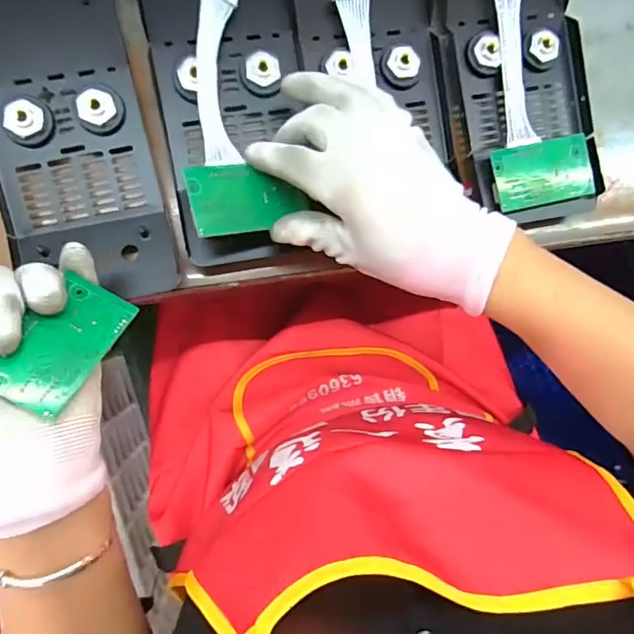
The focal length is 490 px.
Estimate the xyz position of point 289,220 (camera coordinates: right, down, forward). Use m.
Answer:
(-0.017, -0.058, 0.300)

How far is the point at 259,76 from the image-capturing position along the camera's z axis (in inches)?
13.03

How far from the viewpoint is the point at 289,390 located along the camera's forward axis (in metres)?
0.47

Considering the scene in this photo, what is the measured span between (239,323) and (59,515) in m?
0.28

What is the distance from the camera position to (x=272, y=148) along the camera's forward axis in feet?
0.95

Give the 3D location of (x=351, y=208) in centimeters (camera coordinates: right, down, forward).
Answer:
(1.9, -5.8, 26.6)

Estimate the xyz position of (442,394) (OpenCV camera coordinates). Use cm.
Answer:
(12.8, 8.0, 49.2)

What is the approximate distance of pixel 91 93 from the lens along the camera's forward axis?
31.6 cm

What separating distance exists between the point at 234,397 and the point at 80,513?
0.723ft

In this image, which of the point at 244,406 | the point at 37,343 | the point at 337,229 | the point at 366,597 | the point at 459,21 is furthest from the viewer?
the point at 244,406

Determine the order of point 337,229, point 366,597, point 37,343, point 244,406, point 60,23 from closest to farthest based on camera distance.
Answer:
point 366,597 → point 37,343 → point 337,229 → point 60,23 → point 244,406

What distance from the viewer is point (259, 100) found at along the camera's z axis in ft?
1.11

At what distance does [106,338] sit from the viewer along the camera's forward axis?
0.861 feet

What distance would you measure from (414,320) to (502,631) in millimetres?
364

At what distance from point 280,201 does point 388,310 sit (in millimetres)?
249

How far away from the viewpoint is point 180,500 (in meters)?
0.45

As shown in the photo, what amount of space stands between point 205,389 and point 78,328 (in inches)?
8.66

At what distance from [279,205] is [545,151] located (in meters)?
0.20

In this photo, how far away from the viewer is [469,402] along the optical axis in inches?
19.01

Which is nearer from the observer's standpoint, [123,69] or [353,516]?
[353,516]

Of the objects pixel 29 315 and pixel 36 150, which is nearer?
pixel 29 315

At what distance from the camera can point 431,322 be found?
528 millimetres

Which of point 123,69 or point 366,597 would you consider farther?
point 123,69
